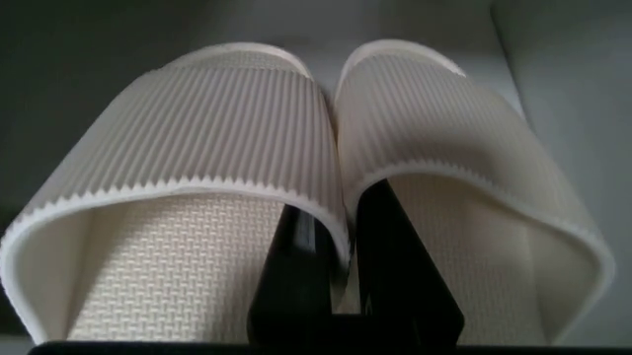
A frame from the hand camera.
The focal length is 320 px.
How far from the camera would you say the spot at pixel x=31, y=183 is?
=> ~18.8 cm
How far from the camera would you say the spot at pixel x=217, y=25 is?
=> ~22.4 cm
How far is the spot at pixel x=217, y=25 to the spot at pixel x=31, y=183?
=> ~15.2 cm
